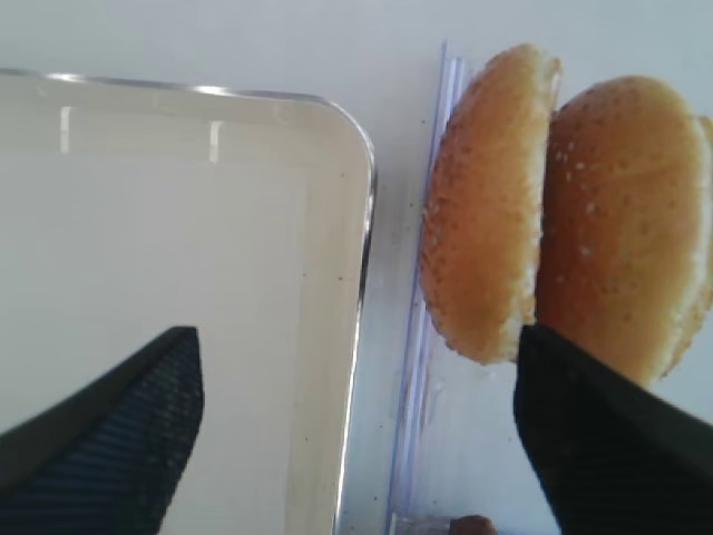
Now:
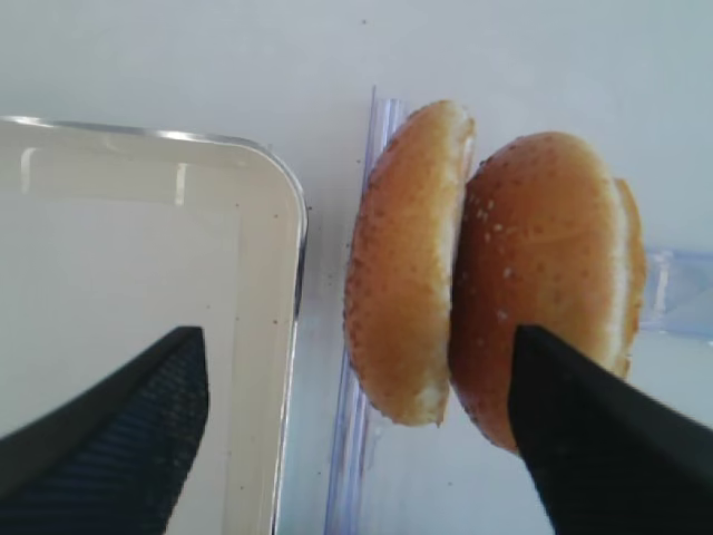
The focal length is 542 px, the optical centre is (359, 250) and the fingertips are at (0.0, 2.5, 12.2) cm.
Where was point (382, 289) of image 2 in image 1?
[470, 221]
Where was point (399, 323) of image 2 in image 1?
[487, 253]
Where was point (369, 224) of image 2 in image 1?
[454, 162]
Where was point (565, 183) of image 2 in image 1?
[650, 119]
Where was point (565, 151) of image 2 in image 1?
[647, 90]
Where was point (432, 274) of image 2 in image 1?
[523, 203]
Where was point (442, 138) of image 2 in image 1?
[530, 75]
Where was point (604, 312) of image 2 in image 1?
[691, 241]
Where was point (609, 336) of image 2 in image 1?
[696, 265]
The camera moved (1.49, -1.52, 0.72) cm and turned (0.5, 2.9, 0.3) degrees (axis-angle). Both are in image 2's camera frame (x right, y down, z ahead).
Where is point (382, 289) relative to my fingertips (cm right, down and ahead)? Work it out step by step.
In image 1: (470, 221)
Lens distortion: small
Corrected for the turn = (470, 221) rotated by (-0.5, -2.9, -0.3) degrees = (442, 225)
Parallax in y = 225 - 289 = -64 px
Pixels from centre = 225 - 250 = -25 px
Depth = (focal length × move down - pixels from centre × move ahead) / parallax = (542 × (-1.52) - (-25) × 0.72) / (-64) = (-823.84 - (-18)) / (-64) = -805.84 / (-64) = 12.6 cm
Right of the camera = (x - centre x) × depth / focal length = (382 - 359) × 12.6 / 542 = 0.5 cm
Down from the camera = (y - centre y) × depth / focal length = (289 - 250) × 12.6 / 542 = 0.9 cm
From the fingertips = (right, down, depth) - fingertips = (0.5, 0.9, 12.6) - (0.0, 2.5, 12.2) = (0.5, -1.6, 0.4) cm
Between the fingers? maybe
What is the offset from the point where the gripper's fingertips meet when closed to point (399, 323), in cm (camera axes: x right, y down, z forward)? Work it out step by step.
In image 1: (487, 253)
Lens distortion: small
Corrected for the turn = (487, 253) rotated by (-0.5, -2.9, -0.3) degrees = (458, 257)
Parallax in y = 257 - 323 = -66 px
Pixels from centre = 257 - 250 = 7 px
Depth = (focal length × move down - pixels from centre × move ahead) / parallax = (542 × (-1.52) - 7 × 0.72) / (-66) = (-823.84 - 5.04) / (-66) = -828.88 / (-66) = 12.6 cm
Right of the camera = (x - centre x) × depth / focal length = (399 - 359) × 12.6 / 542 = 0.9 cm
Down from the camera = (y - centre y) × depth / focal length = (323 - 250) × 12.6 / 542 = 1.7 cm
From the fingertips = (right, down, depth) - fingertips = (0.9, 1.7, 12.6) - (0.0, 2.5, 12.2) = (0.9, -0.8, 0.4) cm
Between the fingers? maybe
